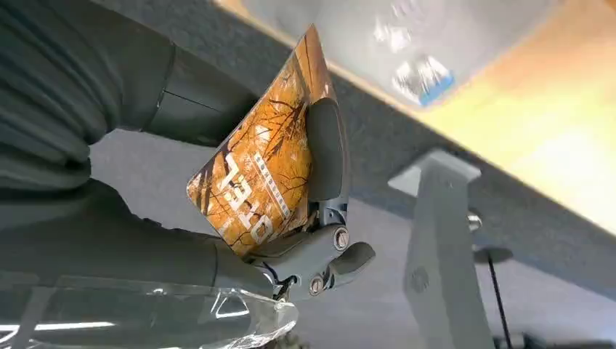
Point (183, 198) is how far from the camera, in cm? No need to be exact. 189
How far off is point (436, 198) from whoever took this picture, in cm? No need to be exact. 127
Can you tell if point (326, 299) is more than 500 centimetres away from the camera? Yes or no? no
